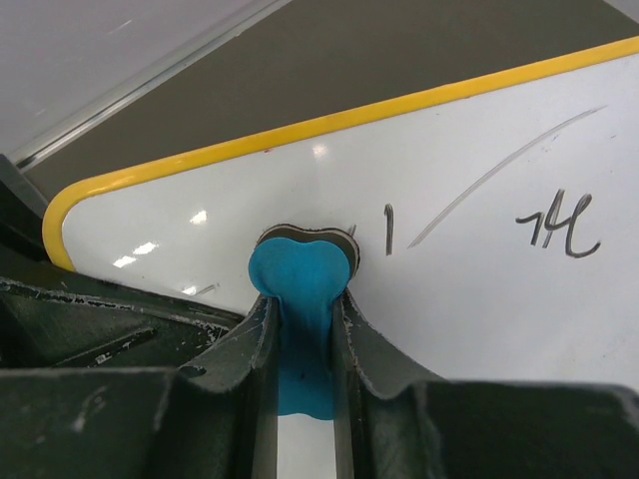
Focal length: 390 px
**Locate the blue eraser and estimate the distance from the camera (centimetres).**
(300, 274), 12.4 centimetres

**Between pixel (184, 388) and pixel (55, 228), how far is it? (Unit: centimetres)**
12.2 centimetres.

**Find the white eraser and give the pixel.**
No white eraser in view, so I can't say.

